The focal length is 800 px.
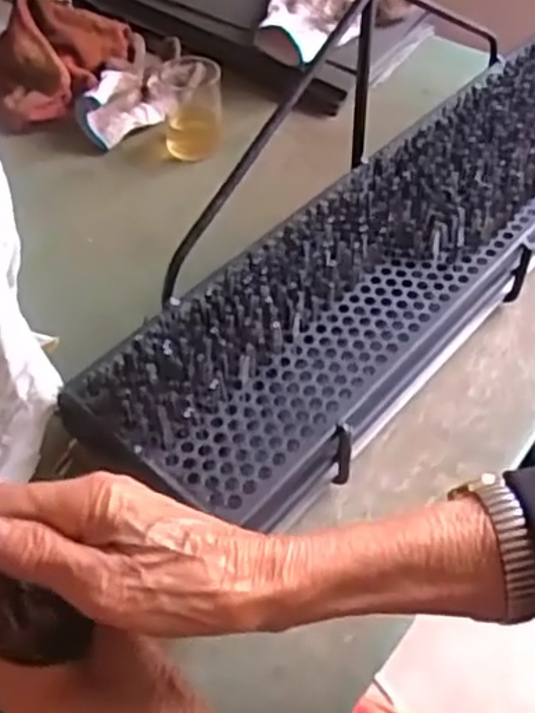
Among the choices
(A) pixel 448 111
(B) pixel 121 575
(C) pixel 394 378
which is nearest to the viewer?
(B) pixel 121 575

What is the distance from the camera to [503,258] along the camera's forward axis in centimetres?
56.4

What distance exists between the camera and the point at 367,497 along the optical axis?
0.514 m

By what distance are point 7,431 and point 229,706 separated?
200mm

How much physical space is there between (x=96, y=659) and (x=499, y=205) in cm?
38.9

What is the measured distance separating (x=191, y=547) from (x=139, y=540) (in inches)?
0.88

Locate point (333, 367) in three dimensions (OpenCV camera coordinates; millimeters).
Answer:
(40, 5, 498)

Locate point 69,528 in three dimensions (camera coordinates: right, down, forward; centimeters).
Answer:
(-8.5, 7.2, 36.2)

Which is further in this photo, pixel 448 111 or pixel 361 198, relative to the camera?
pixel 448 111

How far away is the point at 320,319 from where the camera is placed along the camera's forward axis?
52.1 centimetres

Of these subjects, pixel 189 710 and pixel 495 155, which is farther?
pixel 495 155

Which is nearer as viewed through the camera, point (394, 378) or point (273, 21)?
point (394, 378)

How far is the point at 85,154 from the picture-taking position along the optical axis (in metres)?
0.746

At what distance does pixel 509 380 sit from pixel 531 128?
0.674 ft

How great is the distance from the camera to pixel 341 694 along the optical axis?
45.3 cm

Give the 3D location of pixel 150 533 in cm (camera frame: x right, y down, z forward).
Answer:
(-4.9, 7.2, 34.9)

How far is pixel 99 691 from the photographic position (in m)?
0.381

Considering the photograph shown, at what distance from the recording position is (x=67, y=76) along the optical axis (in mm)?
773

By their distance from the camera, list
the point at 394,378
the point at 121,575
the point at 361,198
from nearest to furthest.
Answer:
the point at 121,575 → the point at 394,378 → the point at 361,198

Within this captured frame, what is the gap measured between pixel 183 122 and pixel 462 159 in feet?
0.894

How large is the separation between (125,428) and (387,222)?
0.741ft

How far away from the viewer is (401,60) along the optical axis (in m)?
0.849

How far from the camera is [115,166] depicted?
28.96 inches
